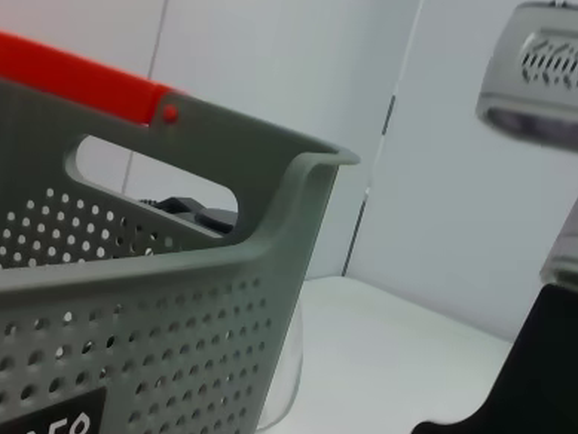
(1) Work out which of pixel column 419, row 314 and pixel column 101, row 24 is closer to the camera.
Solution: pixel column 101, row 24
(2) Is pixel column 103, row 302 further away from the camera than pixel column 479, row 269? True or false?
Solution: false
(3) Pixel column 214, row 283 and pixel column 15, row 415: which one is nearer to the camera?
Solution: pixel column 15, row 415
